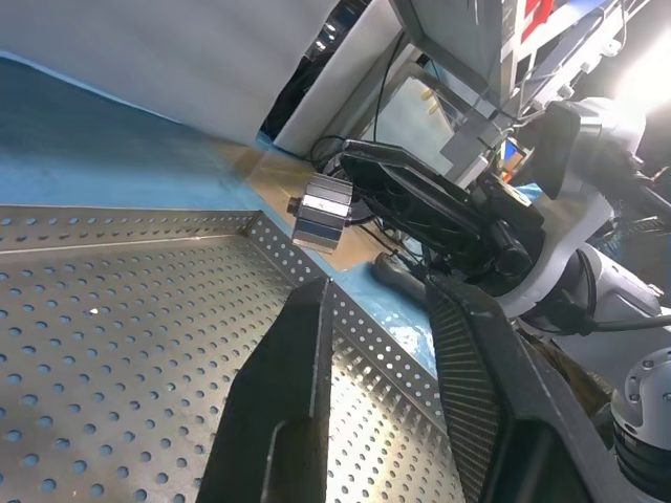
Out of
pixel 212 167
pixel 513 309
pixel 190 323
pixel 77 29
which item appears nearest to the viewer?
pixel 513 309

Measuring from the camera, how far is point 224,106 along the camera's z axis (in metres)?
0.752

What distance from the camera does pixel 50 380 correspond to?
0.710ft

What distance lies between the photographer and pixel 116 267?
320mm

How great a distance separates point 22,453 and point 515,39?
2.341ft

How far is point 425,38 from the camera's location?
0.918m

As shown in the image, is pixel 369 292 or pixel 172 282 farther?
pixel 369 292

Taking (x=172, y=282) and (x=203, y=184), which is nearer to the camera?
(x=172, y=282)

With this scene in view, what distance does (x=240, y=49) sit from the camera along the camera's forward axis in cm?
68.5

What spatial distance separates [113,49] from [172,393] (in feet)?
1.642

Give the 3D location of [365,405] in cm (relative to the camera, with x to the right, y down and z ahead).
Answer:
(2.7, 14.6, 39.4)

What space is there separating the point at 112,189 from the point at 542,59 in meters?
0.926

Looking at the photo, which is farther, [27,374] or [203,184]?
[203,184]

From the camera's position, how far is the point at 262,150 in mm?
913

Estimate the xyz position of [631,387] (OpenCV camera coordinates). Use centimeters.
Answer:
(18.1, 8.2, 24.9)

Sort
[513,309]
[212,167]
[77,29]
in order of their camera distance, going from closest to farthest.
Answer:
[513,309] → [77,29] → [212,167]

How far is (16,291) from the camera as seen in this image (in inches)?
9.73

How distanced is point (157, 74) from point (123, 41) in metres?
0.074

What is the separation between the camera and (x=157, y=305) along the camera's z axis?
31.8cm

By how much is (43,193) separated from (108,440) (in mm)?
226

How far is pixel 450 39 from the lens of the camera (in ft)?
2.599

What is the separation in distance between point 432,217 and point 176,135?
0.575 metres

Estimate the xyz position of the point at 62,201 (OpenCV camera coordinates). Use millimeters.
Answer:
(-230, -43, 339)
